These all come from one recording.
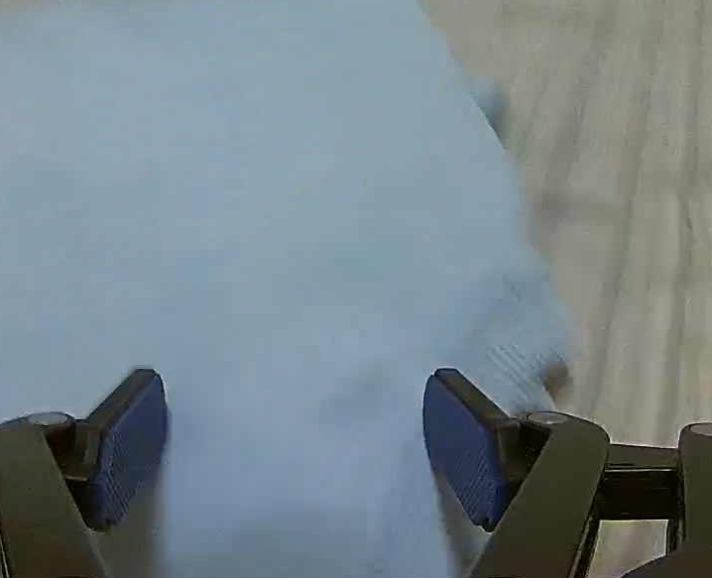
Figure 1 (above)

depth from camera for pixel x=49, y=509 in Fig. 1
7.3 cm

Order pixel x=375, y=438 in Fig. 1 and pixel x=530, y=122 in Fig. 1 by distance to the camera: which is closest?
pixel x=375, y=438 in Fig. 1

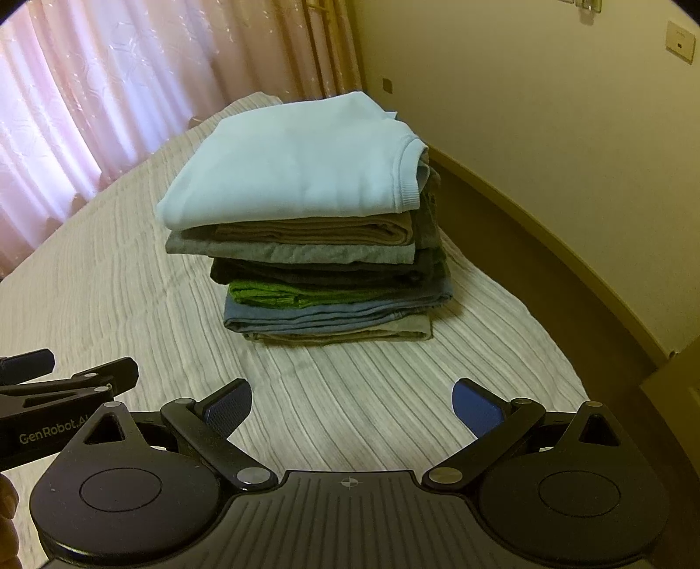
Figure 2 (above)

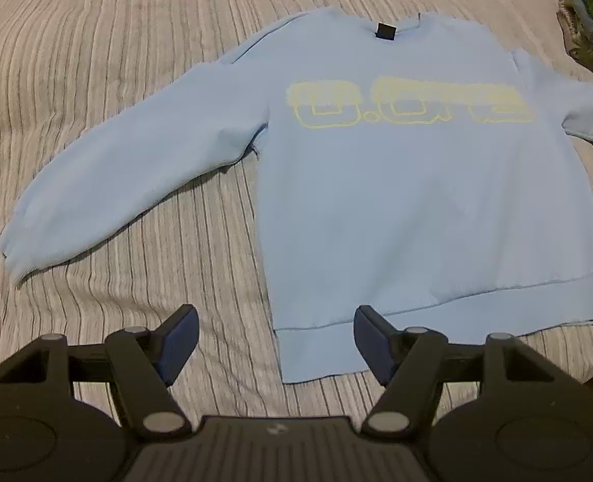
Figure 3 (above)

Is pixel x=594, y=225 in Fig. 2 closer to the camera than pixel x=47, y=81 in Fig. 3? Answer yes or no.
no

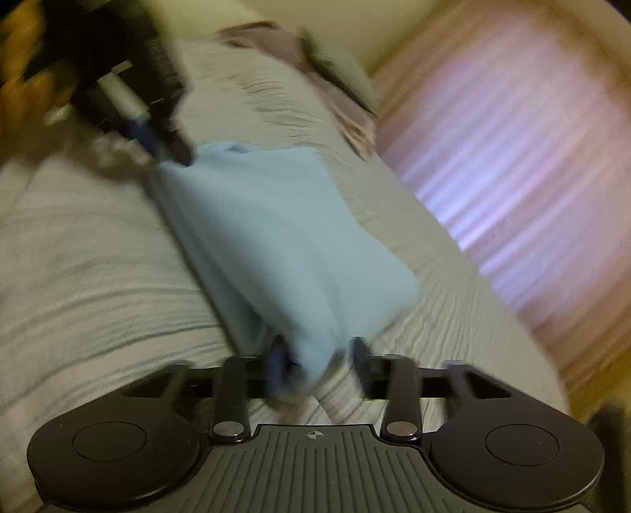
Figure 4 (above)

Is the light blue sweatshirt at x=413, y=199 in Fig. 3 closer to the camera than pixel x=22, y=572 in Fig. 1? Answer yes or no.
no

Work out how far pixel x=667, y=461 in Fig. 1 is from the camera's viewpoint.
8.8 cm

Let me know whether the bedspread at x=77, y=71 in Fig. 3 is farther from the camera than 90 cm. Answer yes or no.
no

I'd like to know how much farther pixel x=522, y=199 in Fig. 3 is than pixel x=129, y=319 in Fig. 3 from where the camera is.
7.8 cm

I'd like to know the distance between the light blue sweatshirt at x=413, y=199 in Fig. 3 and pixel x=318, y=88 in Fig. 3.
20.1 cm

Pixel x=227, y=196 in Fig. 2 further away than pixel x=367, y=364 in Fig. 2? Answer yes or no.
no

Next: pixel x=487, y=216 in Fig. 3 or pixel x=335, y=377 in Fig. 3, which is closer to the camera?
pixel x=335, y=377 in Fig. 3

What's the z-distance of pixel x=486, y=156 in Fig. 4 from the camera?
131.2 cm

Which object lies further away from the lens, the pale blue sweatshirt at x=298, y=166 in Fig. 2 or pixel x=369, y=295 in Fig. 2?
pixel x=369, y=295 in Fig. 2

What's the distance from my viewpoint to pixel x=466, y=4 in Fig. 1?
29.7 cm

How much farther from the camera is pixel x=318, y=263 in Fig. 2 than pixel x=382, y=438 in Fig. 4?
29.7 cm

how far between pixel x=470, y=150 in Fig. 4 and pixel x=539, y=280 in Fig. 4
82.3 cm

